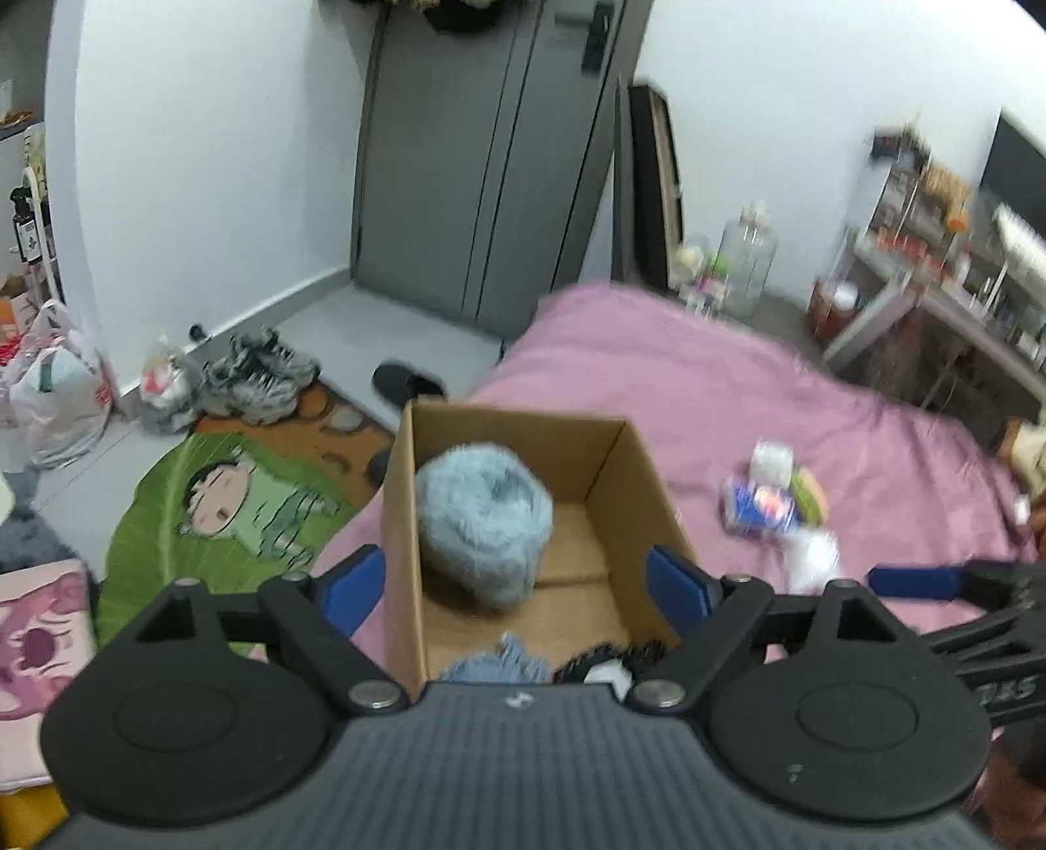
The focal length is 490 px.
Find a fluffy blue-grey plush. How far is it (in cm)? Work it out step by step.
Pixel: (484, 512)
Edges: (483, 444), (483, 603)
Size in pixels = 603 - 444 = 159 px
Actual size: about 9.8 cm
Depth = focal length * actual size / size in pixels = 490 * 9.8 / 159 = 30.2 cm
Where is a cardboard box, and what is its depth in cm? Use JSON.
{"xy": [612, 500], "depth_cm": 35.3}
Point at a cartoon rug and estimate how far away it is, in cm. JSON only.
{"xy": [241, 503], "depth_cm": 85.1}
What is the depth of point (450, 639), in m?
0.287
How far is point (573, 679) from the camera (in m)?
0.265
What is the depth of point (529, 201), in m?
1.234
